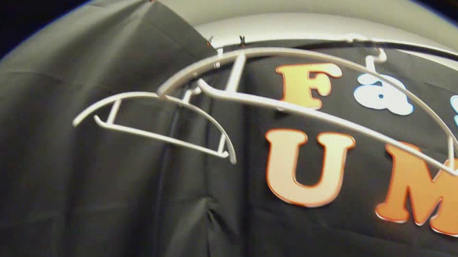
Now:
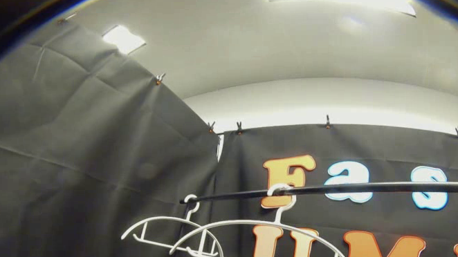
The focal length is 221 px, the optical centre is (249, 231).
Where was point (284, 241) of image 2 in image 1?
[309, 149]
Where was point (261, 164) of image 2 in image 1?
[272, 70]
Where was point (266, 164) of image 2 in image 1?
[280, 69]
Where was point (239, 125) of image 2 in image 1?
[241, 39]
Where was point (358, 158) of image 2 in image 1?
[391, 74]
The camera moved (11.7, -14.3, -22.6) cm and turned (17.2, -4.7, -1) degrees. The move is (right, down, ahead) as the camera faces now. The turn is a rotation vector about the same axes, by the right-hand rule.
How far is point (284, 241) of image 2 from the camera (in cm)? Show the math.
Same point in image 1: (309, 149)
Lens distortion: too large to triangulate
Estimated depth ≈ 97.5 cm
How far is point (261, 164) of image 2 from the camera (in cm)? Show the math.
Same point in image 1: (272, 70)
Lens distortion: too large to triangulate
Estimated depth ≈ 114.7 cm
